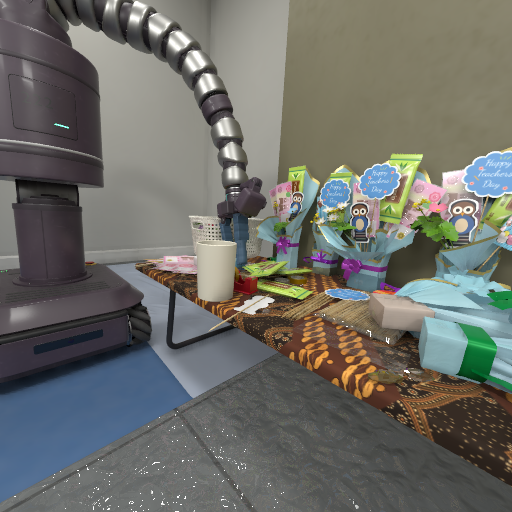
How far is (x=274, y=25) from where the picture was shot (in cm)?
166.9

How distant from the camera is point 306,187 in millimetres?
798

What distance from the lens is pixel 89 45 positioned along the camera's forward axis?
5.323ft

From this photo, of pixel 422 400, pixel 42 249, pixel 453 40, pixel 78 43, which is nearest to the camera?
pixel 422 400

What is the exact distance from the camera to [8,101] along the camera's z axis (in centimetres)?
56.8

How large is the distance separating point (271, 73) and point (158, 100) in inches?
36.83

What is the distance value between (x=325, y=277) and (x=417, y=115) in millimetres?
461

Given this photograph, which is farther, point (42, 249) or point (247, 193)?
point (42, 249)

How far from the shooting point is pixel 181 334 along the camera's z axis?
87.2 cm

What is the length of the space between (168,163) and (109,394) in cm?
195.0

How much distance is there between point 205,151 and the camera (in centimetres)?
233.1

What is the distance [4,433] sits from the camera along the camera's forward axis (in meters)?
0.463

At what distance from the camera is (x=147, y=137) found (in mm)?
1959

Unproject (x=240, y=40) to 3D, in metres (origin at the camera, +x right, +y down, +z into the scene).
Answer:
(-0.122, -1.699, 1.916)

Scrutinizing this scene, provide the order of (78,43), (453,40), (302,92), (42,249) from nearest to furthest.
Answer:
(453,40) → (42,249) → (302,92) → (78,43)

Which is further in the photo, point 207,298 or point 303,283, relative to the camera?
point 303,283

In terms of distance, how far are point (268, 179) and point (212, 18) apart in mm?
1626

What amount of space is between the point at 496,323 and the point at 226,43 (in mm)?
2603

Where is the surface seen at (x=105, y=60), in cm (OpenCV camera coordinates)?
(-104.9, -136.3, 169.4)

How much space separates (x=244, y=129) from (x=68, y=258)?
5.482ft

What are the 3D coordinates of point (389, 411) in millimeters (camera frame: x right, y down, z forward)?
(133, 155, 242)

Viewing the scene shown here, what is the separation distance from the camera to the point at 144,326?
0.749m

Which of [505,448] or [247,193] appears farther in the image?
[247,193]
